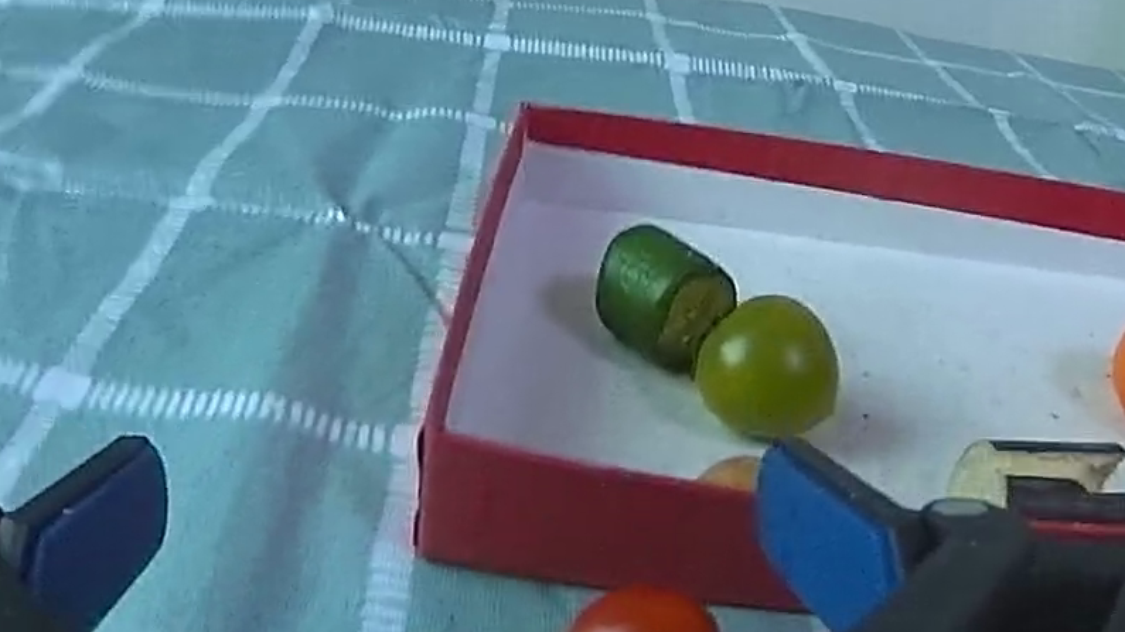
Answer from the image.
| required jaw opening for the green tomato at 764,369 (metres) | 0.033 |
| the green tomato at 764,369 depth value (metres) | 0.240 |
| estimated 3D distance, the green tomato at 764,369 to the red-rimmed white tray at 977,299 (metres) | 0.134 |
